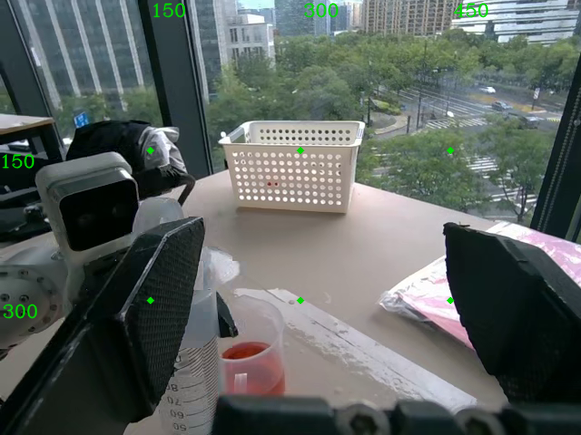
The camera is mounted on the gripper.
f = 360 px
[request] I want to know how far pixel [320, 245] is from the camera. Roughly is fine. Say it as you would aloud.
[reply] fifty-five centimetres
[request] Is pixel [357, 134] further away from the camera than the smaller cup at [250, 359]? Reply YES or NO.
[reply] YES
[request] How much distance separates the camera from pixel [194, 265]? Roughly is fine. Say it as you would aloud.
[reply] ten centimetres
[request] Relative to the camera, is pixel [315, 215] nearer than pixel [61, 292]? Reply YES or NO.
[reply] NO
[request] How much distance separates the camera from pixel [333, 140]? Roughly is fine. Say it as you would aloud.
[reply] seventy-three centimetres
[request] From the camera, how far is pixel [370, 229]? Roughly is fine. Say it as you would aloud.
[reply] fifty-seven centimetres
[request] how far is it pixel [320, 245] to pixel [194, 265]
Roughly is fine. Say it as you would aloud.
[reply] forty-six centimetres
